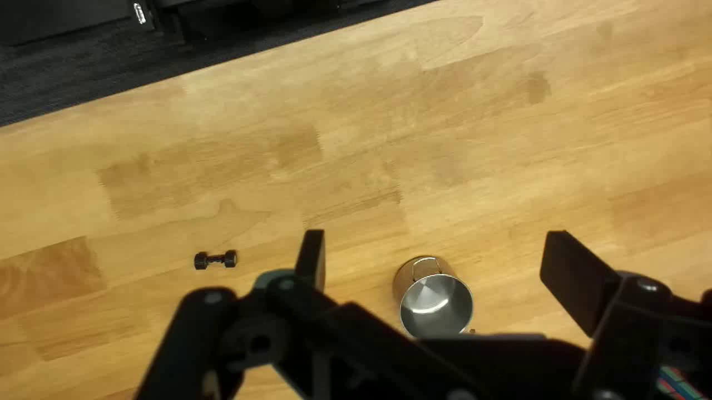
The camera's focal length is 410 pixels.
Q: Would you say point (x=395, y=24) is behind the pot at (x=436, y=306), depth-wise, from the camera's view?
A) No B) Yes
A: A
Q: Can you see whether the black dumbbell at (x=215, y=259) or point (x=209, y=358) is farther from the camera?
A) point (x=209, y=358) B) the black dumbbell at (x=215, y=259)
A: B
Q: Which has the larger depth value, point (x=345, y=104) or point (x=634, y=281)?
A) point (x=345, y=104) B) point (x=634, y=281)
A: A
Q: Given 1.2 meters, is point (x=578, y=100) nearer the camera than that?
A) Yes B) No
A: A
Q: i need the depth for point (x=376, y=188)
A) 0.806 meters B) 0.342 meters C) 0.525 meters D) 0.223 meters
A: C
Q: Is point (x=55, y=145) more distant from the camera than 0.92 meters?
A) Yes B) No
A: B
